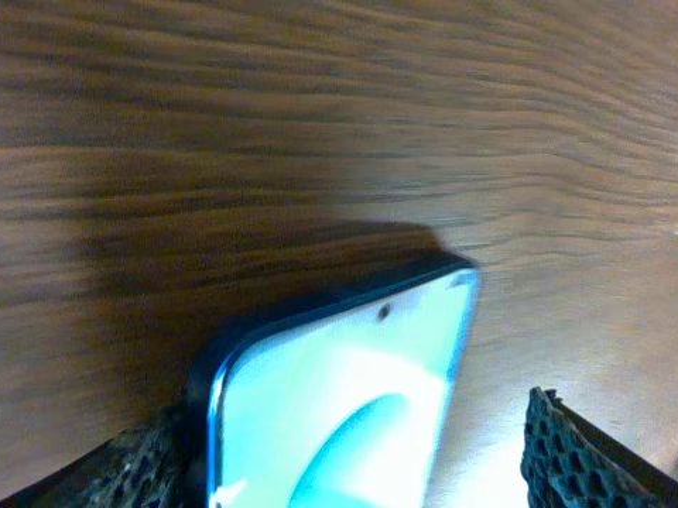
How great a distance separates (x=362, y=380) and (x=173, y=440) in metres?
0.037

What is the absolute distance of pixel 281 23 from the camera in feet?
0.258

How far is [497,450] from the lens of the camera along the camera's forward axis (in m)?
0.179

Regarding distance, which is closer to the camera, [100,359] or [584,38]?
[100,359]

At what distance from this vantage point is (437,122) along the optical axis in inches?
4.04

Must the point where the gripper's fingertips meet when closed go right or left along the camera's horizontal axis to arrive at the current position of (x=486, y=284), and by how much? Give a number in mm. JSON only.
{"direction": "right", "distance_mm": 37}

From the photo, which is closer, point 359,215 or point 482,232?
point 359,215

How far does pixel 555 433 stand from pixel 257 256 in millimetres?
67

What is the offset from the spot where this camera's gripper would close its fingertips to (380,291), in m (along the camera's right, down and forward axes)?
(0.002, -0.026, 0.002)

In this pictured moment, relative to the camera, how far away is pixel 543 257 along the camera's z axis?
14.4 centimetres

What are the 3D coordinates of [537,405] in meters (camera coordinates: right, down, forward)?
(0.042, 0.032, 0.094)

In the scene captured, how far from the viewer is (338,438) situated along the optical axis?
0.321ft

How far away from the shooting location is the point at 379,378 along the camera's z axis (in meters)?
0.100

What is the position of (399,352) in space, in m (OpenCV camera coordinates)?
(0.014, 0.022, 0.102)

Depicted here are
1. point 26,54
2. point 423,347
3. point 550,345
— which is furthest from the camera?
point 550,345

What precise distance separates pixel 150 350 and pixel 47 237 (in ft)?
0.090

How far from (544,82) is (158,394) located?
0.117 meters

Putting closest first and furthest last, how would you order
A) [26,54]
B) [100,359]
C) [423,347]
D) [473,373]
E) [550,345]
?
[26,54] < [100,359] < [423,347] < [473,373] < [550,345]

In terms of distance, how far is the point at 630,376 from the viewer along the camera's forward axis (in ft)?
0.744

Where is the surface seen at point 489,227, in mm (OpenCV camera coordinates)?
(42, -7, 125)

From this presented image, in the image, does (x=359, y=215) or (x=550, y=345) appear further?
(x=550, y=345)

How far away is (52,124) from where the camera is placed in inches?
2.72

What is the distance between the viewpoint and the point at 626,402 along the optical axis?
9.39 inches

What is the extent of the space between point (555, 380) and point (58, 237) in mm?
179

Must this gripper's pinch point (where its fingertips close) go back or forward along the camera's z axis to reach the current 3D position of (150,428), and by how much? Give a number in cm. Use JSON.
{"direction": "back", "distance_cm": 1.7}

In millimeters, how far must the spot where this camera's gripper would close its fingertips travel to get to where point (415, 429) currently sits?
29

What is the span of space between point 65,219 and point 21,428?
39 mm
